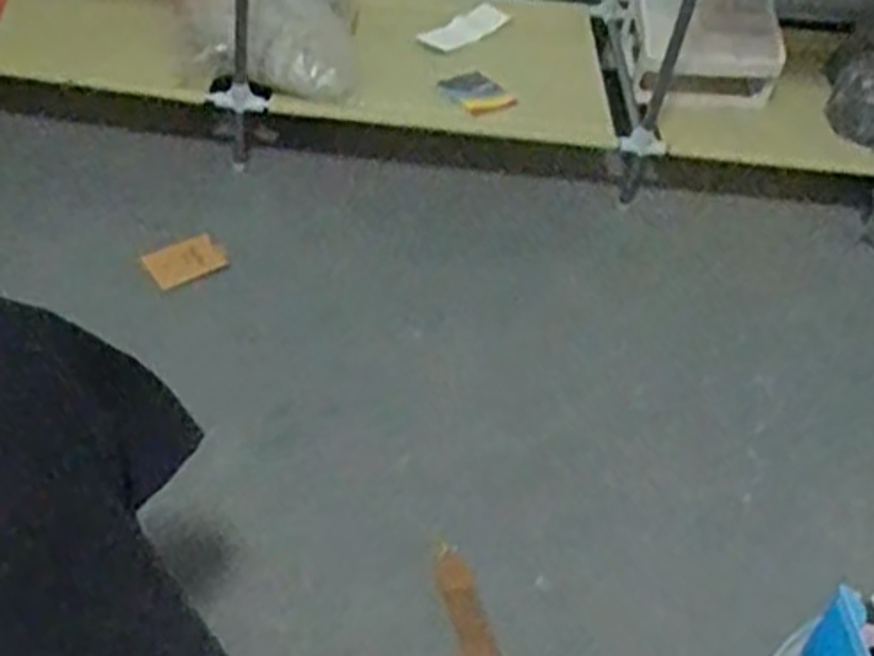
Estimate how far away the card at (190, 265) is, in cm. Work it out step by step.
Opposite edges: (149, 275), (223, 246)
Actual span ≈ 10.9 cm
Apparent span = sqrt((223 - 149)^2 + (275 - 246)^2) = 79 px
Focal length ≈ 1100 px
Distance = focal length * actual span / apparent span = 1100 * 10.9 / 79 = 151.8 cm
